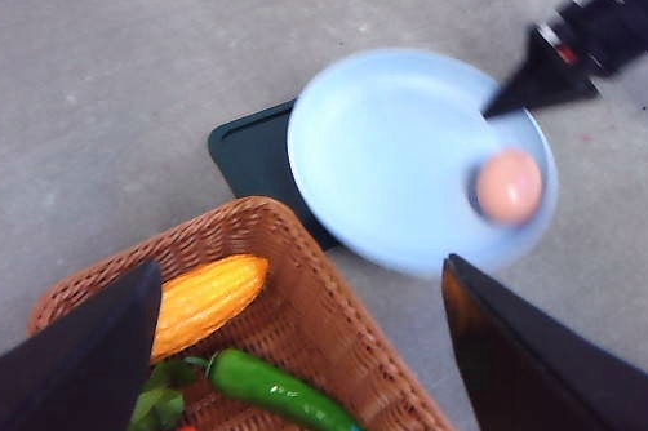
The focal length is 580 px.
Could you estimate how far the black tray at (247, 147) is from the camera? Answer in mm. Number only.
576
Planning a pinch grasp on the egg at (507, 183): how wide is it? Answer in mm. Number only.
50
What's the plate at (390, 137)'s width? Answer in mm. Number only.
221
